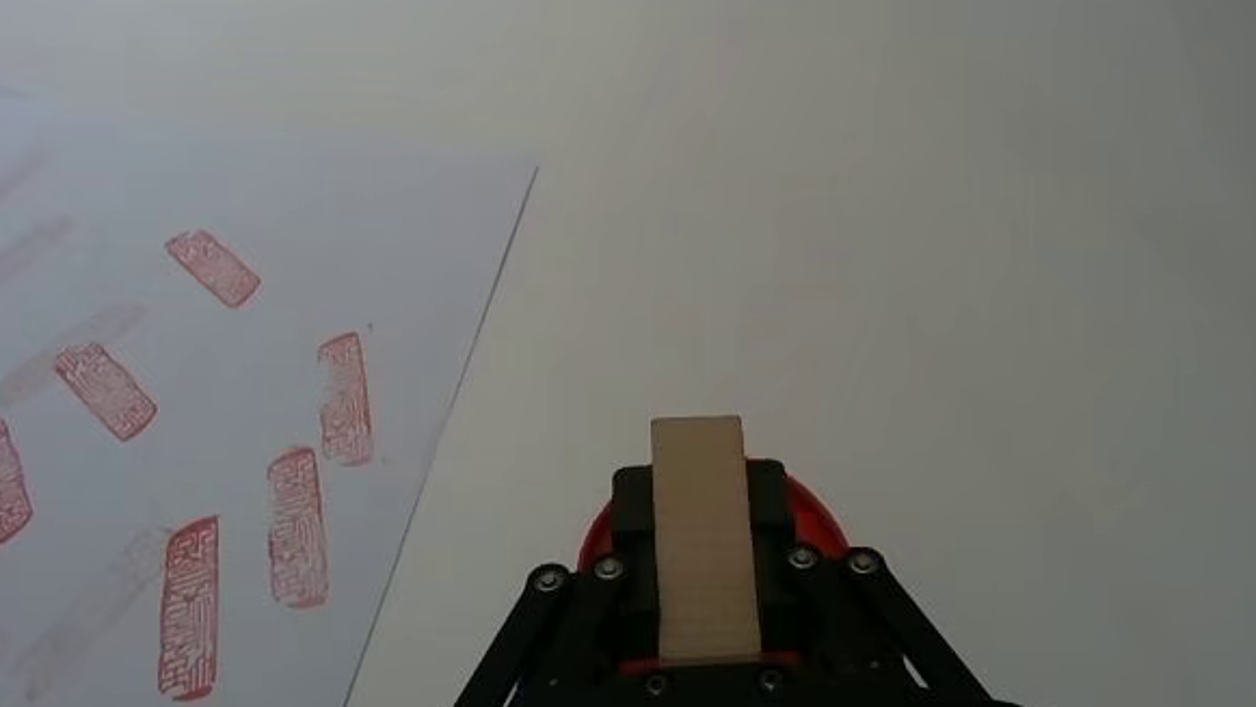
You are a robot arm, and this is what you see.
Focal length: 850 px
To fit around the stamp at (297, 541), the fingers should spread 1.3 cm.
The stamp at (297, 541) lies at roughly 20.6 cm from the camera.
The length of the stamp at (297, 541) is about 4.1 cm.
